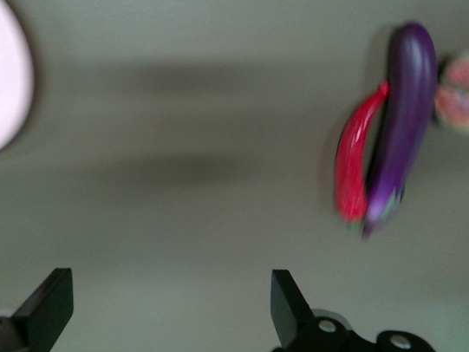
<question>From the wrist camera's view, which side of the red chili pepper at pixel column 350, row 191 faces toward the gripper: left or right? Format: JSON</question>
<answer>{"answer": "left"}</answer>
<question>Would the eggplant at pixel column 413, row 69 have to move rightward in the picture to reach its centre? Format: JSON</question>
<answer>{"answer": "no"}</answer>
<question>Suppose the arm on whichever side of the frame is closer handles the eggplant. Is that the left-side arm? Format: JSON</question>
<answer>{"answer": "no"}</answer>
